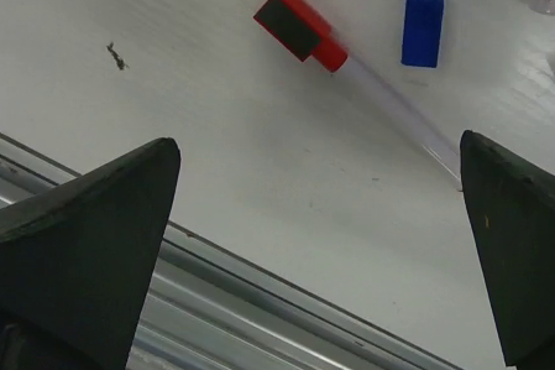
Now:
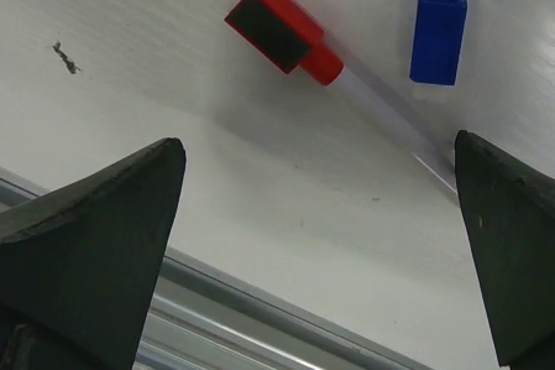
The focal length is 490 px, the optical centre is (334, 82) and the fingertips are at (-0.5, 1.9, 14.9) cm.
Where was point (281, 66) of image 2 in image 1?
[297, 55]
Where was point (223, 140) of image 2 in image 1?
[244, 125]
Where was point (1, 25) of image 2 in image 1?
[65, 30]
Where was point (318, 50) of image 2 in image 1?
[327, 42]
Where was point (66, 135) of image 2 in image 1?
[108, 126]
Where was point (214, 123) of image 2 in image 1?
[238, 109]
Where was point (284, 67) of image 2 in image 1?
[300, 56]
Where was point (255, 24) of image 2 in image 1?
[277, 21]
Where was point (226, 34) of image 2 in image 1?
[254, 29]
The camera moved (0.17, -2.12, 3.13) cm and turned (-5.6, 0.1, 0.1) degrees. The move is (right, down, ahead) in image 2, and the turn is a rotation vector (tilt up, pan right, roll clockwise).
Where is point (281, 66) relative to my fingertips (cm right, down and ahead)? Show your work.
Match in image 1: (297, 55)
Lens distortion: small
Corrected for the turn = (297, 55) rotated by (5.6, -0.1, -0.1) degrees = (296, 7)
Parallax in y = 7 - 66 = -59 px
Pixels from centre = 7 - 82 = -75 px
Depth = (focal length × move down - pixels from centre × move ahead) / parallax = (490 × (-2.12) - (-75) × 3.13) / (-59) = (-1038.8 - (-234.75)) / (-59) = -804.05 / (-59) = 13.6 cm
Right of the camera = (x - centre x) × depth / focal length = (281 - 334) × 13.6 / 490 = -1.5 cm
Down from the camera = (y - centre y) × depth / focal length = (66 - 82) × 13.6 / 490 = -0.4 cm
Offset = (right, down, depth) - fingertips = (-1.5, -0.4, 13.6) - (-0.5, 1.9, 14.9) = (-1.0, -2.3, -1.3) cm
Between the fingers? no
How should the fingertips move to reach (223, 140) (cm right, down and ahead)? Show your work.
Match in image 1: (244, 125)
Lens distortion: small
Corrected for the turn = (244, 125) rotated by (5.6, -0.1, -0.1) degrees = (243, 77)
Parallax in y = 77 - 140 = -63 px
Pixels from centre = 77 - 82 = -5 px
Depth = (focal length × move down - pixels from centre × move ahead) / parallax = (490 × (-2.12) - (-5) × 3.13) / (-63) = (-1038.8 - (-15.65)) / (-63) = -1023.15 / (-63) = 16.2 cm
Right of the camera = (x - centre x) × depth / focal length = (223 - 334) × 16.2 / 490 = -3.7 cm
Down from the camera = (y - centre y) × depth / focal length = (140 - 82) × 16.2 / 490 = 1.9 cm
Offset = (right, down, depth) - fingertips = (-3.7, 1.9, 16.2) - (-0.5, 1.9, 14.9) = (-3.2, 0.0, 1.3) cm
Between the fingers? maybe
